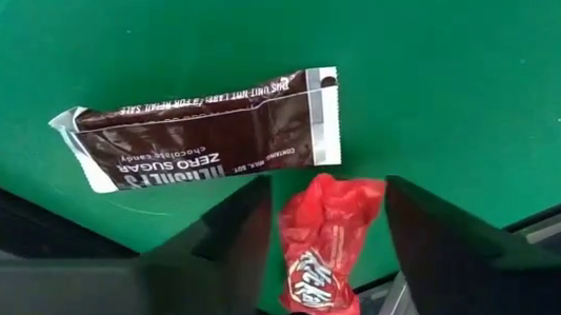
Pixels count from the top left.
### Pushing the long brown candy wrapper at (205, 131) over toward the crinkled red candy wrapper at (325, 241): right or left, camera view?
right

### Which side of the frame, left or right, would you cut away to lose the crinkled red candy wrapper at (325, 241) while keeping the long brown candy wrapper at (205, 131)?
right

